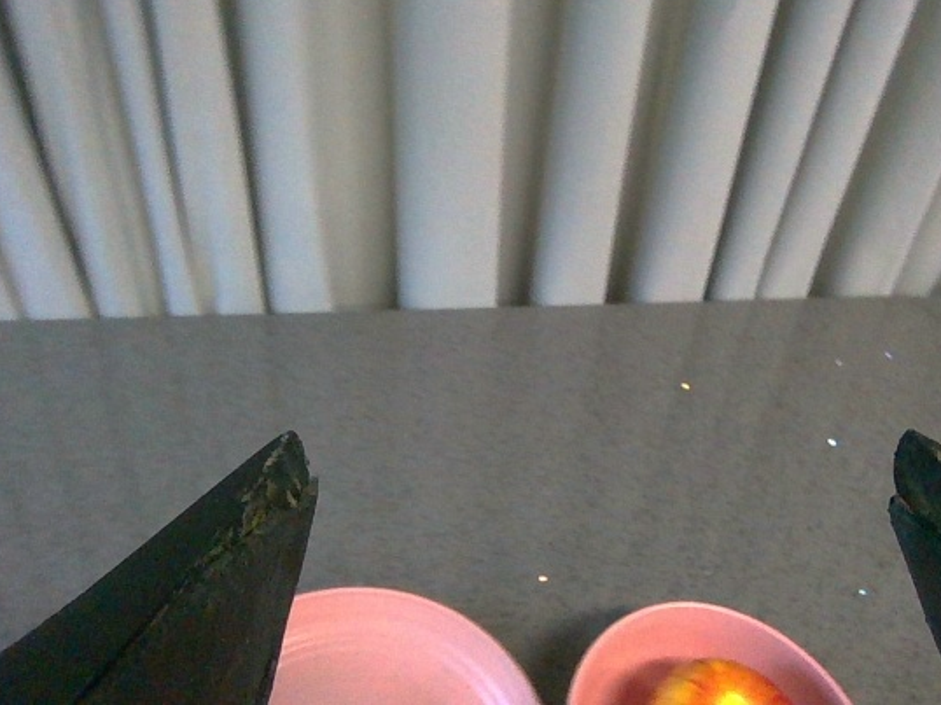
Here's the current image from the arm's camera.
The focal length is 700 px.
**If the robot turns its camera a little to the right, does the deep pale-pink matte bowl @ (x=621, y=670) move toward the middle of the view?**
yes

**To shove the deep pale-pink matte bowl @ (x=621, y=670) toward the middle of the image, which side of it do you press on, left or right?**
right

